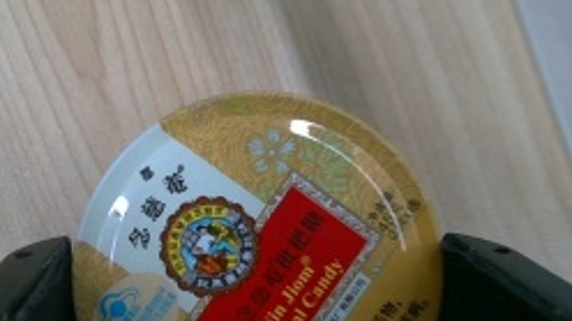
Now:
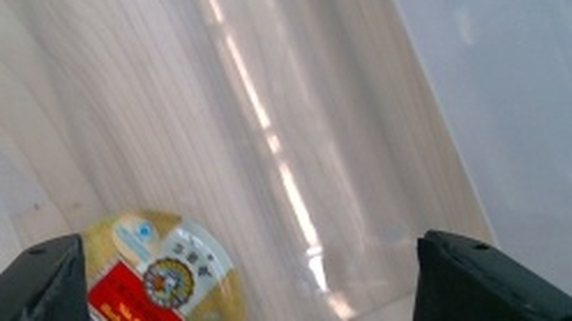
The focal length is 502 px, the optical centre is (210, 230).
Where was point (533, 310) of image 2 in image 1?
on the gripper
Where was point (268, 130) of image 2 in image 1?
out of view
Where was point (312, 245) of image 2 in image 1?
out of view
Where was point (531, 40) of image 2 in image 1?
out of view
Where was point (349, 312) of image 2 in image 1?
out of view
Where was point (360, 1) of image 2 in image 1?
out of view
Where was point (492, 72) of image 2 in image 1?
out of view
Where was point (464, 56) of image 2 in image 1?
out of view
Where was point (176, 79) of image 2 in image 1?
out of view
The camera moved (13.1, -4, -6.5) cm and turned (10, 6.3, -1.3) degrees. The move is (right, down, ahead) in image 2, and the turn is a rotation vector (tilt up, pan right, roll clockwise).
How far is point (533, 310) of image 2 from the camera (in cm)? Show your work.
Match in image 1: it moves with the camera, so can't triangulate
Depth by eye ≈ 7.1 cm
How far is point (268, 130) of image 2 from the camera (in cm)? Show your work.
Match in image 1: out of view, so can't triangulate
Depth by eye ≈ 21.4 cm
